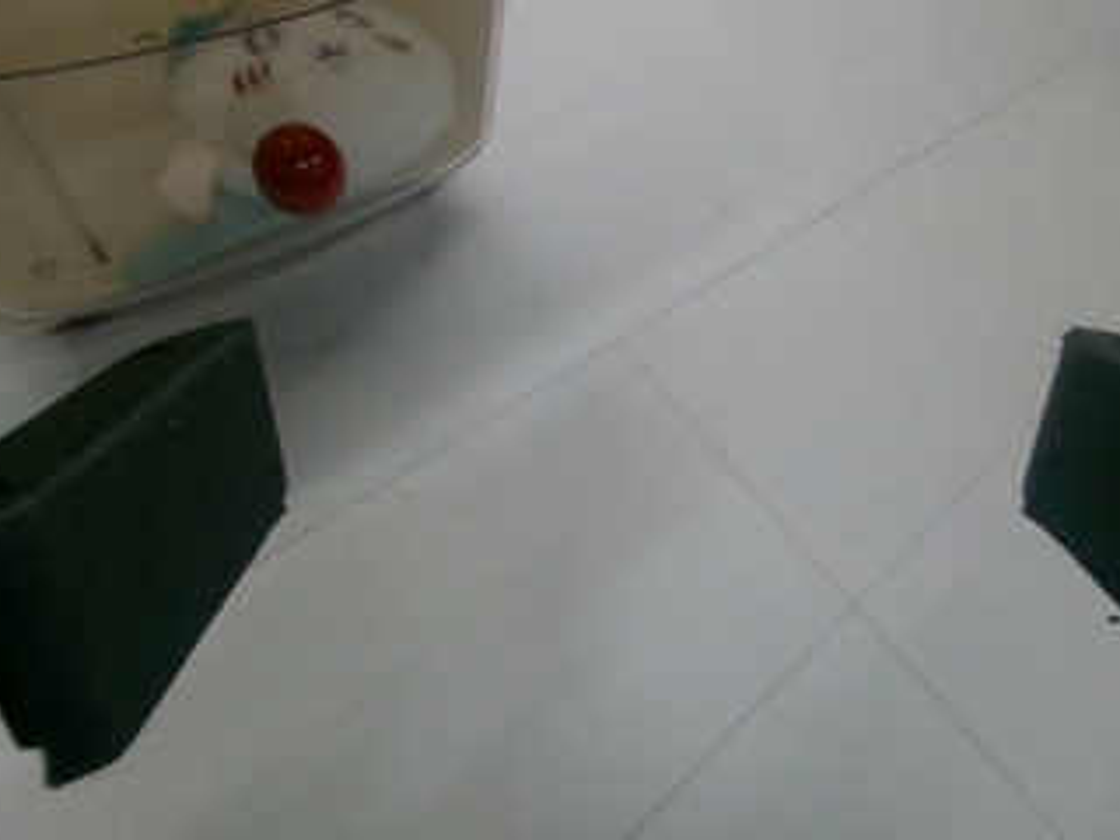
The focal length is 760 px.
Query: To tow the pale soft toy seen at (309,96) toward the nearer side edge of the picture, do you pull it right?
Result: no
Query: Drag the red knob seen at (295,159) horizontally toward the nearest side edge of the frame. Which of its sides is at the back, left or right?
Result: right
